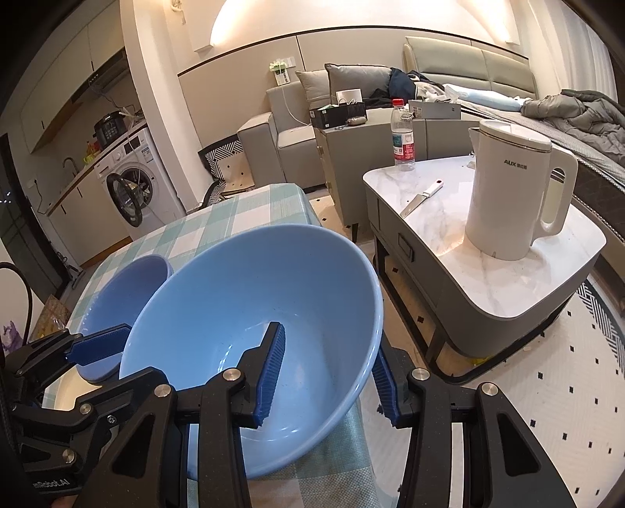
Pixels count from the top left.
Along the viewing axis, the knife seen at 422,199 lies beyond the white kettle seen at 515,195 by 0.252 m.
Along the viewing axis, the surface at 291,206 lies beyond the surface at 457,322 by 0.061 m.
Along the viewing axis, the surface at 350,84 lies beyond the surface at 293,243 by 0.984 m.
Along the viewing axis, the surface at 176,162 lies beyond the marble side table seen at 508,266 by 1.002 m.
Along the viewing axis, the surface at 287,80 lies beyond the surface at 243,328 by 1.263 m.
